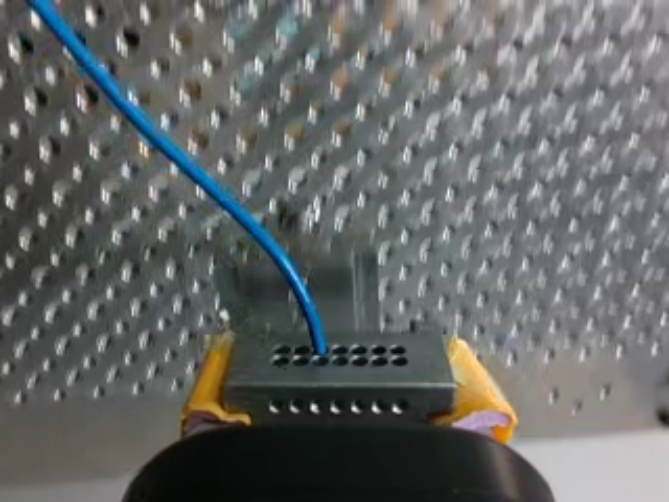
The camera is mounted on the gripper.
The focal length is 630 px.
What's the as-the-crow-flies distance from pixel x=580, y=427 to the black connector at pixel x=339, y=371? [millimetres]

about 299 mm

Is pixel x=450, y=116 farther from the camera than the black connector at pixel x=339, y=371? True or false?

true

Depth reading at pixel x=339, y=383? [millimetres]

about 122 mm

